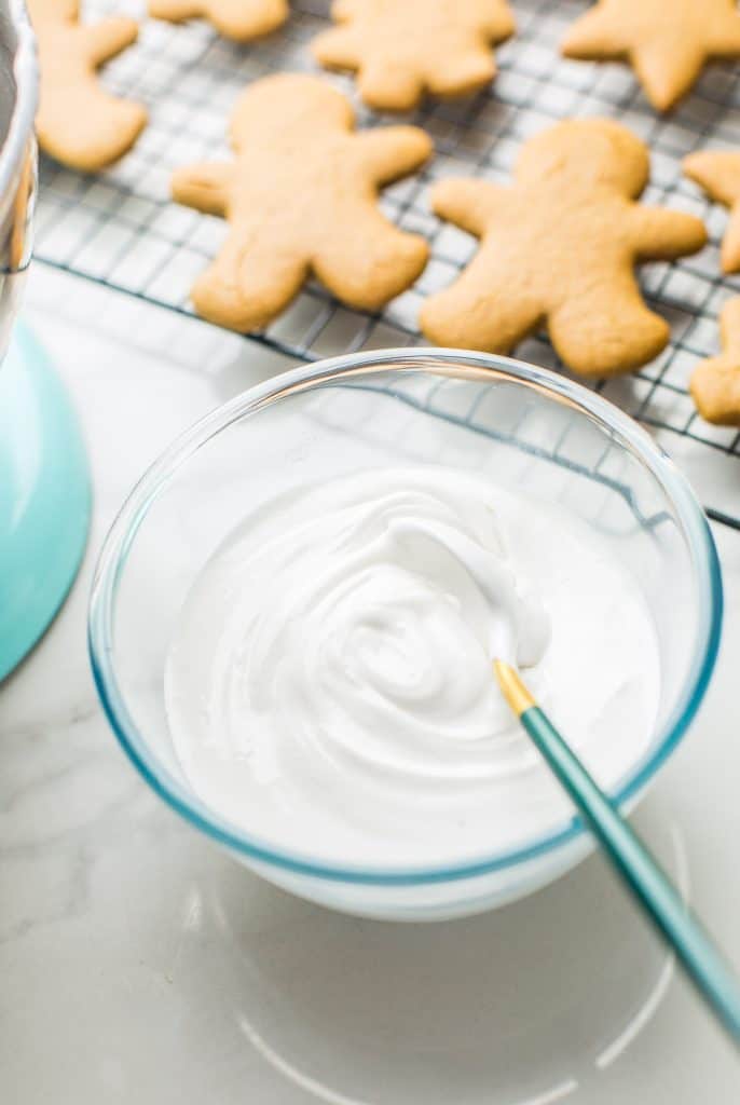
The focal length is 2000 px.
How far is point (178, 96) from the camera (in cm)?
68.6
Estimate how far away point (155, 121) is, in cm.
68.1
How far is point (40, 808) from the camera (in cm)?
55.1
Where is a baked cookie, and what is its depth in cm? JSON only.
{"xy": [562, 251], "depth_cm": 60.2}
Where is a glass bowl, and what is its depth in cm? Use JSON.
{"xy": [364, 436], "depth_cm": 57.6}
